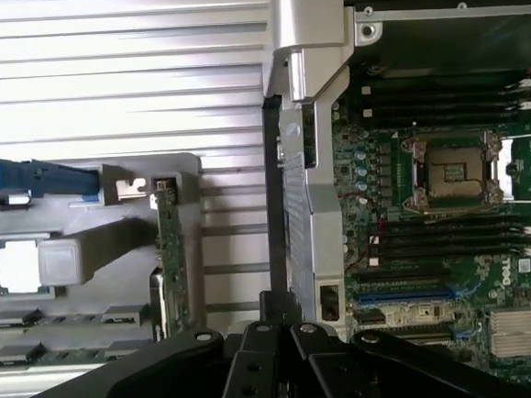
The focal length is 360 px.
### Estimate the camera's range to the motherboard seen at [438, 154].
approximately 34.0 centimeters

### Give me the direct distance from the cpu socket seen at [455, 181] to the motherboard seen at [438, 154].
approximately 3.0 centimeters

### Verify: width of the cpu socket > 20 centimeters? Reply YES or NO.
NO

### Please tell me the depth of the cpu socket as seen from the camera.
approximately 34.1 centimeters

